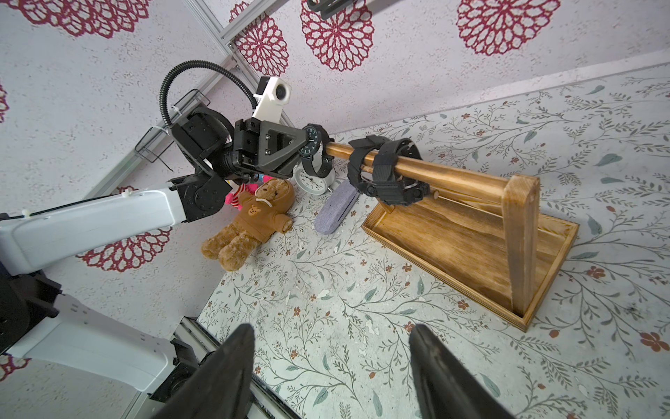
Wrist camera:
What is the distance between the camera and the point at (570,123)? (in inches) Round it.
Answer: 17 in.
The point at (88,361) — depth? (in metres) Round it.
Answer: About 0.32 m.
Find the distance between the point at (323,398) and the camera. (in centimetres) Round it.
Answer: Depth: 38 cm.
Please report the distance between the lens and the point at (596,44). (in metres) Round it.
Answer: Somewhere near 0.44 m.
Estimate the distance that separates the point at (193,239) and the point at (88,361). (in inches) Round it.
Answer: Close to 17 in.
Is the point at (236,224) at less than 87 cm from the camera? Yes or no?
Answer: yes
